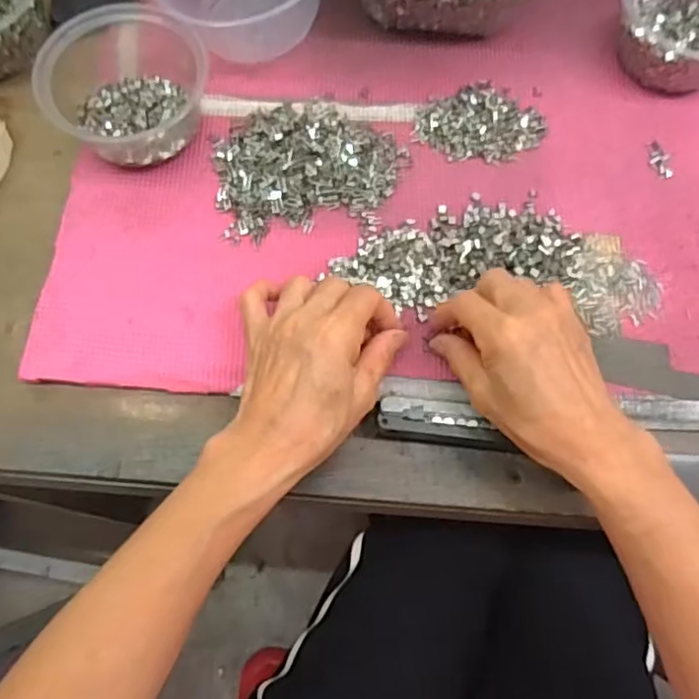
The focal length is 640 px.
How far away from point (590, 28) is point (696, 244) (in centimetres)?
19.4

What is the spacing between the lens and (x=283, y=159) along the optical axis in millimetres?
456

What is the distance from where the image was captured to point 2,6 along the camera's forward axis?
462 mm

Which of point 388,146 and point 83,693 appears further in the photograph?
point 388,146

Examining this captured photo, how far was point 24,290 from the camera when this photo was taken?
0.445 m

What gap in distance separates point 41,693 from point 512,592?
35.1 cm

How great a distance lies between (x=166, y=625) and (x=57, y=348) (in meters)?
0.195

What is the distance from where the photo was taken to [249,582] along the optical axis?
1.020 meters

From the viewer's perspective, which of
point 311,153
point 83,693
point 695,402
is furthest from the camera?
point 311,153

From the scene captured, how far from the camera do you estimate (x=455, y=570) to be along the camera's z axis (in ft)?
1.729

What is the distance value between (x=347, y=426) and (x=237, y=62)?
12.03 inches

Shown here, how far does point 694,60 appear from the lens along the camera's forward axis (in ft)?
1.468

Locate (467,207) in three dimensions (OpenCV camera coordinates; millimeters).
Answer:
(85, -103, 455)

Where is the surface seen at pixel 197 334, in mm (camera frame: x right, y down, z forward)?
(-102, -10, 426)

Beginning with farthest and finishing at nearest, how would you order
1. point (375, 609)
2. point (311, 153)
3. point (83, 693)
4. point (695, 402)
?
point (375, 609) > point (311, 153) > point (695, 402) > point (83, 693)

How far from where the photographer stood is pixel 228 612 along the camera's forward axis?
39.50 inches

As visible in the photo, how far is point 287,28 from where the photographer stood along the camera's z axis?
0.486 m

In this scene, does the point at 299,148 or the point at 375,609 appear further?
the point at 375,609

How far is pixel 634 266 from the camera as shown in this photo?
17.49 inches

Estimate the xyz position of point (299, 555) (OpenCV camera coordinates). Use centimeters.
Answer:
(-8.2, 33.2, 104.0)

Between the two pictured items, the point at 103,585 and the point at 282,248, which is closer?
the point at 103,585

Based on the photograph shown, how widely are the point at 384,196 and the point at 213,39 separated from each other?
181 millimetres

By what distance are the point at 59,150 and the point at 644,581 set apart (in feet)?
1.597
